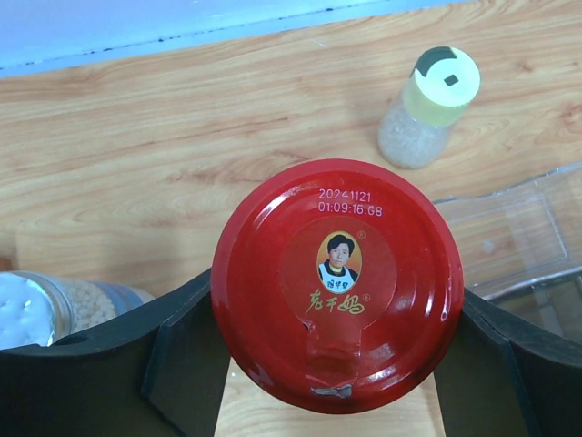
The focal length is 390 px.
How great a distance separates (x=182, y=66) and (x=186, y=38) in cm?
4.6

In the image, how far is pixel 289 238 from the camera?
0.10m

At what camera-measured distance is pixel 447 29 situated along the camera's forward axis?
15.48 inches

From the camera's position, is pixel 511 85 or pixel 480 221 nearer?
pixel 480 221

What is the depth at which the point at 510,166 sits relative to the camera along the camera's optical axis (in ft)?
1.17

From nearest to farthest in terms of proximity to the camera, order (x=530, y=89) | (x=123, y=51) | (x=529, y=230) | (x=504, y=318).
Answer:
(x=504, y=318)
(x=529, y=230)
(x=530, y=89)
(x=123, y=51)

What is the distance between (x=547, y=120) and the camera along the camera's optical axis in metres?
0.37

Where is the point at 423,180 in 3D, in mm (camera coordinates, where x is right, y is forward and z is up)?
(124, 357, 35)

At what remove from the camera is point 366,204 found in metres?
0.10

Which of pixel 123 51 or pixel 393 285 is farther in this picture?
pixel 123 51

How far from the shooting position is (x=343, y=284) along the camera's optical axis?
0.10m

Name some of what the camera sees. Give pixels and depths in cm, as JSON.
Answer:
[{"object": "red-lidded dark jar", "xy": [337, 284], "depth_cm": 9.8}, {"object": "blue-labelled jar", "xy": [14, 309], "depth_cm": 19.5}]

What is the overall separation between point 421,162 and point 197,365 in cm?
29.1

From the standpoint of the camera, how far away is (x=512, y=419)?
68 mm

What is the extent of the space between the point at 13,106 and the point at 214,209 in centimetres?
21.2

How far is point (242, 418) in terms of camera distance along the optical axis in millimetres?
317

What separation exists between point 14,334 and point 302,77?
0.998ft

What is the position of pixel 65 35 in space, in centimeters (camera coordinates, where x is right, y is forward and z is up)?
(-21.1, 39.3, 17.2)
